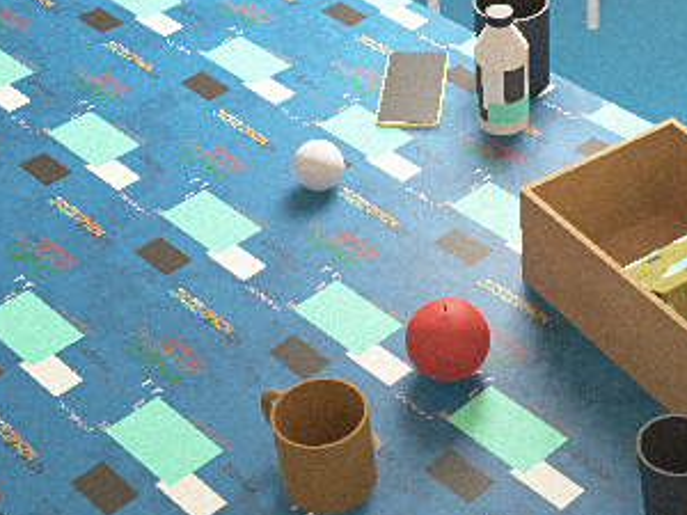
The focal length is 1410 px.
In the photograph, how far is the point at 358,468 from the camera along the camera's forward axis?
4.083 ft

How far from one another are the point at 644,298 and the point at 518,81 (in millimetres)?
439

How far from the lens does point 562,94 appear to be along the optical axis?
1.719 metres

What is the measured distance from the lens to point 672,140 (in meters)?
1.468

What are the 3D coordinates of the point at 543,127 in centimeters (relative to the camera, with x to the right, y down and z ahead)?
(23.7, -15.6, 167.3)

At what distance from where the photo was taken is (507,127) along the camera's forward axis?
166.1cm

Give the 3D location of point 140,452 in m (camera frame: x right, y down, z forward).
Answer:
(-0.186, 0.181, 1.350)

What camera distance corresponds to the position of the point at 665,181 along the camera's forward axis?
4.932 feet

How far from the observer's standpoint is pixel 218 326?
4.820 feet

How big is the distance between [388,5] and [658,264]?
2.276 feet

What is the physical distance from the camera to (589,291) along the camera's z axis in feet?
4.443

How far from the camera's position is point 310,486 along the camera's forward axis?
1.245 meters

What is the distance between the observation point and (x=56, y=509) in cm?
131.0

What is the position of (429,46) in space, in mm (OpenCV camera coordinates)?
(110, -271, 1826)
